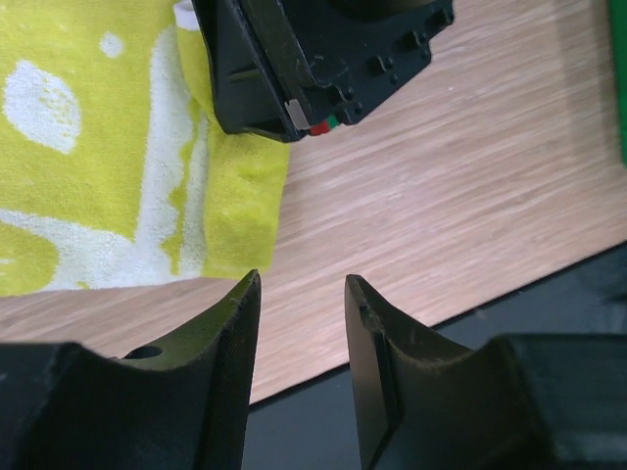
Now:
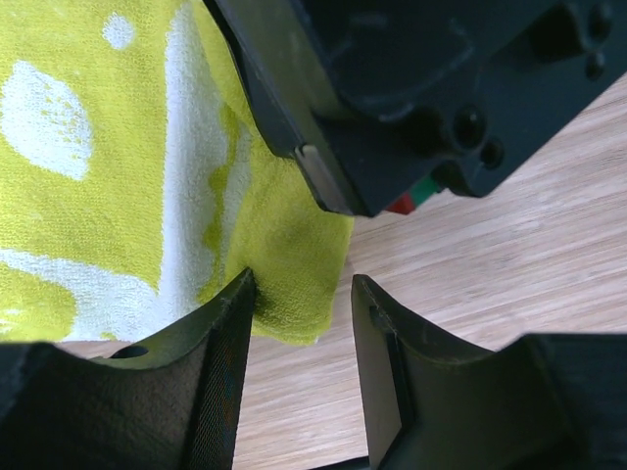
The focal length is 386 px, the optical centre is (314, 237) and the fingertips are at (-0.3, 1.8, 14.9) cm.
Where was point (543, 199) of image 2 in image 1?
[402, 179]
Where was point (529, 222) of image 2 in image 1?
[395, 194]
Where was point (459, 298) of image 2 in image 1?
[356, 249]
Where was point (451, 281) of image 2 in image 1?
[349, 237]
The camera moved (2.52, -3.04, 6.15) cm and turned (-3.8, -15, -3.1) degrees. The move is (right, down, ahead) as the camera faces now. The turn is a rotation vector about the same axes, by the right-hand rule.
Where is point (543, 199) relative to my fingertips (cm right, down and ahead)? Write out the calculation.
In image 1: (402, 179)
Lens distortion: small
Corrected for the turn = (402, 179) rotated by (3.8, 15, 3.1) degrees = (524, 153)
Shift in y = 153 - 199 = -46 px
Pixels from centre = 153 - 237 = -84 px
Depth = (focal length × move down - pixels from centre × move ahead) / shift = (386 × (-3.04) - (-84) × 6.15) / (-46) = (-1173.44 - (-516.6)) / (-46) = -656.84 / (-46) = 14.3 cm
Right of the camera = (x - centre x) × depth / focal length = (543 - 314) × 14.3 / 386 = 8.5 cm
Down from the camera = (y - centre y) × depth / focal length = (199 - 237) × 14.3 / 386 = -1.4 cm
Offset = (right, down, depth) - fingertips = (8.5, -1.4, 14.3) - (-0.3, 1.8, 14.9) = (8.8, -3.2, -0.6) cm
Between the fingers? no
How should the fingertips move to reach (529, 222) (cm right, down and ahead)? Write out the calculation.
In image 1: (395, 194)
Lens distortion: small
Corrected for the turn = (395, 194) rotated by (3.8, 15, 3.1) degrees = (514, 170)
Shift in y = 170 - 222 = -52 px
Pixels from centre = 170 - 237 = -67 px
Depth = (focal length × move down - pixels from centre × move ahead) / shift = (386 × (-3.04) - (-67) × 6.15) / (-52) = (-1173.44 - (-412.05)) / (-52) = -761.39 / (-52) = 14.6 cm
Right of the camera = (x - centre x) × depth / focal length = (529 - 314) × 14.6 / 386 = 8.1 cm
Down from the camera = (y - centre y) × depth / focal length = (222 - 237) × 14.6 / 386 = -0.6 cm
Offset = (right, down, depth) - fingertips = (8.1, -0.6, 14.6) - (-0.3, 1.8, 14.9) = (8.4, -2.4, -0.3) cm
Between the fingers? no
